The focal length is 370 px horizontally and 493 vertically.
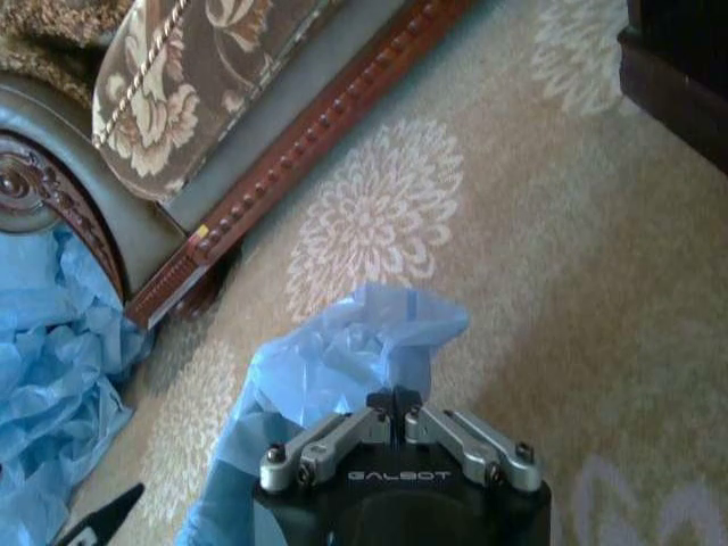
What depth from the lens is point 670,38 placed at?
0.45m

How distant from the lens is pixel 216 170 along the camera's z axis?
850 mm

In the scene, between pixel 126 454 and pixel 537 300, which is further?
pixel 126 454

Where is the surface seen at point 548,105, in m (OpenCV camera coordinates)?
(0.308, -0.222, 0.626)

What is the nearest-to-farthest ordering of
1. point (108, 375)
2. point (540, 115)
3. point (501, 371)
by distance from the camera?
1. point (501, 371)
2. point (540, 115)
3. point (108, 375)

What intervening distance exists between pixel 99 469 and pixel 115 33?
0.86 metres

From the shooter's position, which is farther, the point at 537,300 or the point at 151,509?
the point at 151,509

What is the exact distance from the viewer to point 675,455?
0.35m

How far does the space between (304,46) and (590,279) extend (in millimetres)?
574

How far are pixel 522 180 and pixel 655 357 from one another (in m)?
0.28

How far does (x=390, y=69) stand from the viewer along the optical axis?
2.608 ft

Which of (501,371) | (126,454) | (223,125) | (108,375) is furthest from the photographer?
(108,375)

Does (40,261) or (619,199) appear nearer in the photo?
(619,199)

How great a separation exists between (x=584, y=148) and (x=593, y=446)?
33.2 cm

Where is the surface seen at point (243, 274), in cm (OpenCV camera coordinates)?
(-33.9, -1.0, 102.1)

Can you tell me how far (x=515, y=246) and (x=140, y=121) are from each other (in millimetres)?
693

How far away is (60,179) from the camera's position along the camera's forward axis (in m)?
0.79

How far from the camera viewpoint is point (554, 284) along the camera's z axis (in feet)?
1.61

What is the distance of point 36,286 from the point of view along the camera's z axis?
1135 millimetres

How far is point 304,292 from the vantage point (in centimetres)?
81.7

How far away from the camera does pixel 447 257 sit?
0.62 metres

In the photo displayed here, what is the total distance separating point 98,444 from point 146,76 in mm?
819

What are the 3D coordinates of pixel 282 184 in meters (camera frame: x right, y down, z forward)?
(-0.203, -0.171, 0.890)
